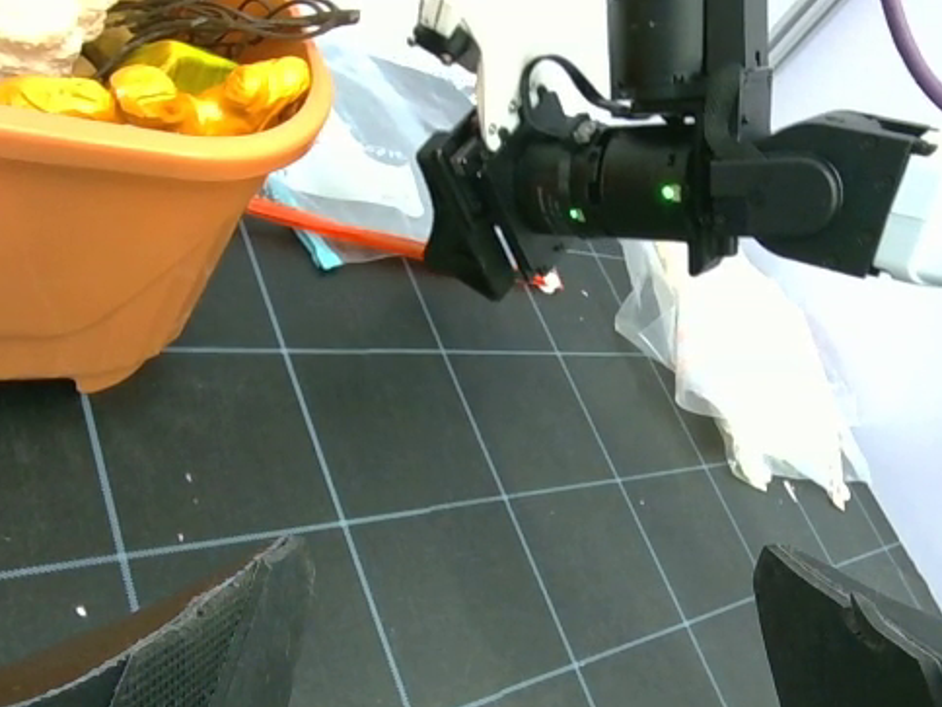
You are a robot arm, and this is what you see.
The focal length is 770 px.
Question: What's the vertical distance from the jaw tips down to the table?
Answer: The tips are 22.5 cm up.

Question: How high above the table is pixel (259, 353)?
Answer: Its height is 0.0 cm.

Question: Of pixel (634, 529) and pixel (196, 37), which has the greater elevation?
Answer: It's pixel (196, 37).

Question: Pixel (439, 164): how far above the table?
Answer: Its height is 11.8 cm.

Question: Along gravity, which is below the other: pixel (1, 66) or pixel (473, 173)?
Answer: It's pixel (473, 173).

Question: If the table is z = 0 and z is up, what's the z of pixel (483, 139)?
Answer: Its height is 13.7 cm.

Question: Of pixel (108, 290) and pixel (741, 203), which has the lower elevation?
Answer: Pixel (108, 290) is lower.

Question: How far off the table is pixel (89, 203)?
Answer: Its height is 13.9 cm.

